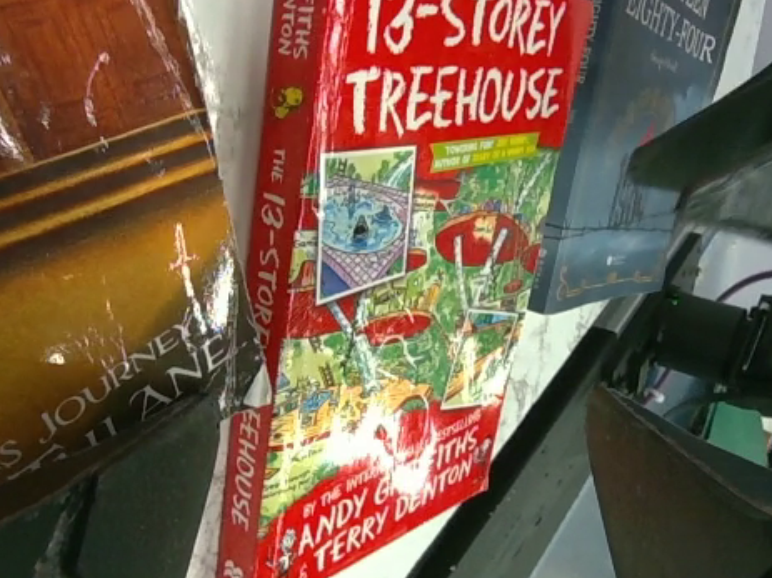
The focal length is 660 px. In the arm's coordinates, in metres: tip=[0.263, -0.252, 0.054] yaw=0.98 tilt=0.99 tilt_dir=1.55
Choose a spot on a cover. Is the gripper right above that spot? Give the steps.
Cover: pixel (429, 45)
Going straight down, the gripper lands at: (297, 364)
Gap right in the picture ≈ 0.051 m
Gap up in the picture ≈ 0.075 m
Picture right, in the arm's axes = (cos(yaw), sin(yaw)) = (cos(0.98), sin(0.98)) = (0.557, 0.830)
Picture up, in the arm's axes = (-sin(yaw), cos(yaw)) = (-0.830, 0.557)
Move = gap right × picture right + gap up × picture up = 0.051 × (0.557, 0.830) + 0.075 × (-0.830, 0.557) = (-0.034, 0.084) m
Target = tip + move = (0.263, -0.252) + (-0.034, 0.084) = (0.229, -0.168) m
Distance to move = √((-0.034)² + 0.084²) = 0.091 m
Lined up (within 0.02 m)? 0.091 ≥ 0.02, so no
